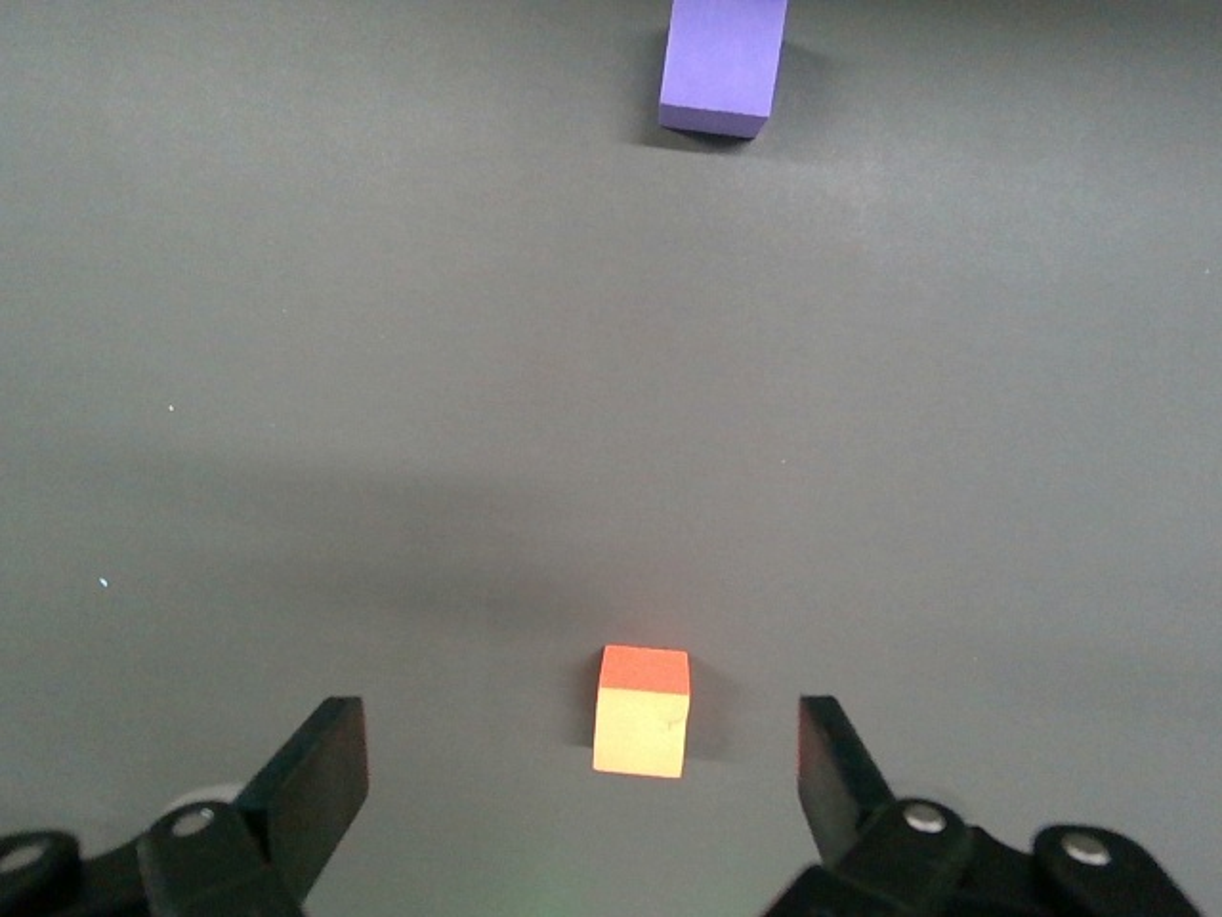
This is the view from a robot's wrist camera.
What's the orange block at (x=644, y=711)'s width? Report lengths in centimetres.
I'd estimate 6 cm.
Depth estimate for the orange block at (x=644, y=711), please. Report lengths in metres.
0.48 m or so.
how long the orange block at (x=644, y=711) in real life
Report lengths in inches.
About 3 in, I think.
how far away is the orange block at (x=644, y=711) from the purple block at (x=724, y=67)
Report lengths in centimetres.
My estimate is 39 cm.
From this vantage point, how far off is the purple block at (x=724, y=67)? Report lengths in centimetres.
40 cm or so.
